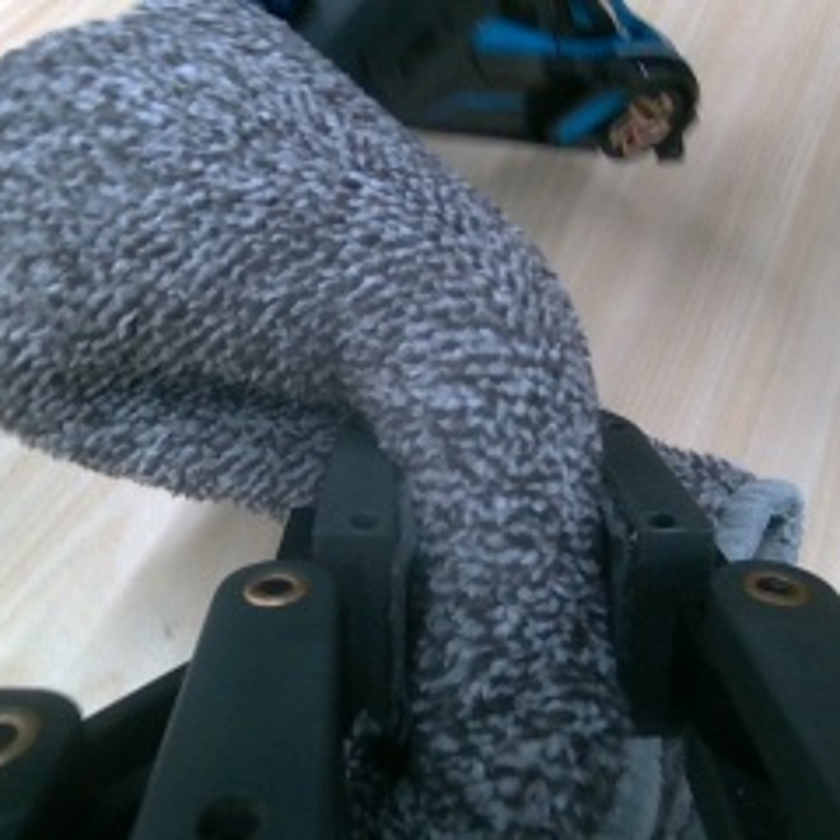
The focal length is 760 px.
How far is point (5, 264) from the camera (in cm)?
8.1
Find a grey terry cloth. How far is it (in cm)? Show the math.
Position in the image: (225, 274)
Edges: (0, 61), (626, 731)
Size in the image = √((626 − 0)² + (731 − 61)²) = 917 px
Actual size ≈ 9.5 cm
Depth = focal length × actual size ÷ size in the image = 760 × 9.5 ÷ 917 = 7.9 cm
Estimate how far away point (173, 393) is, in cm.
9.3
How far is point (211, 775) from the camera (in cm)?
4.9
